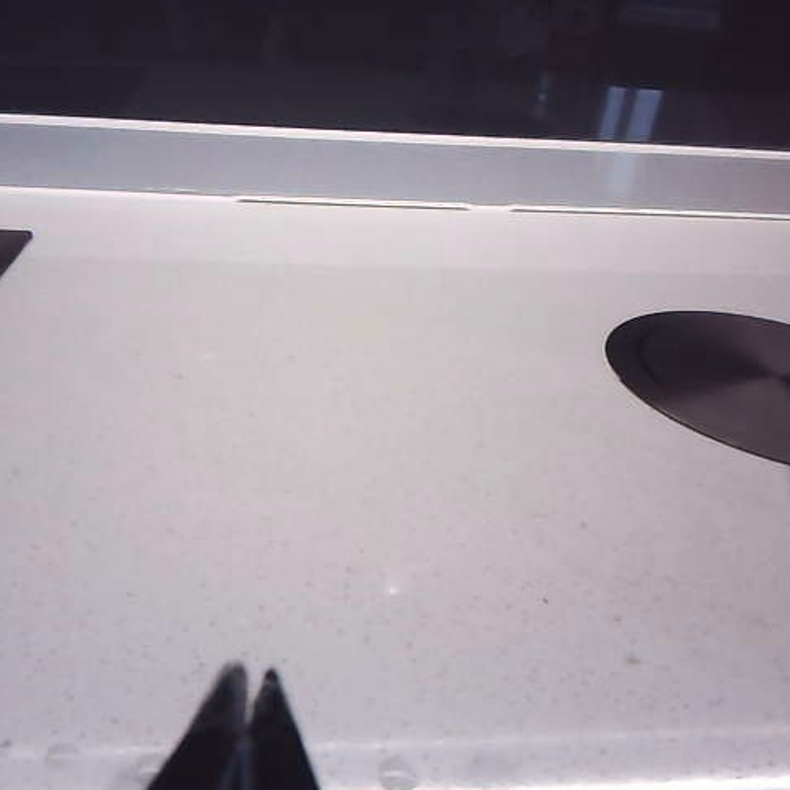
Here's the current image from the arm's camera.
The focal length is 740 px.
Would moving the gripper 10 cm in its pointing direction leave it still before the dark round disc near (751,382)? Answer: yes
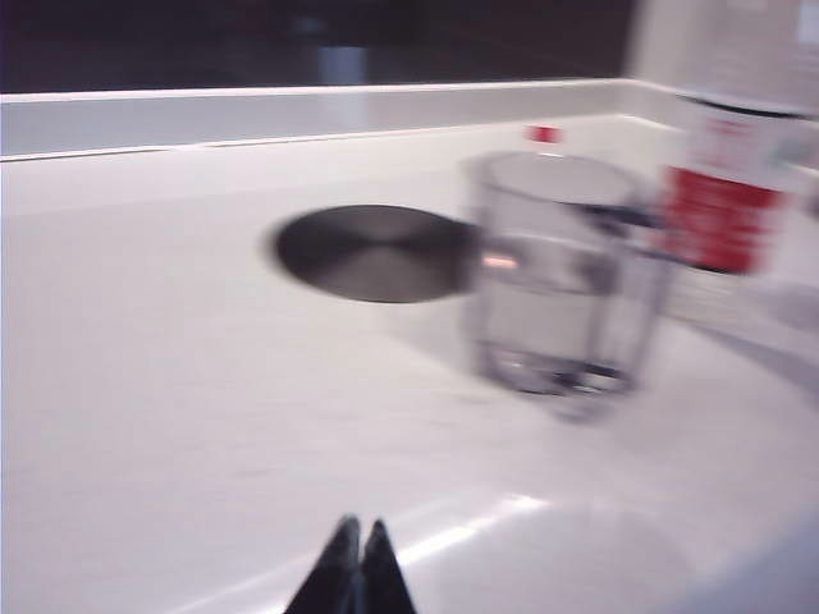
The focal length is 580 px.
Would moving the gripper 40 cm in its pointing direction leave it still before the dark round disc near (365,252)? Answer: no
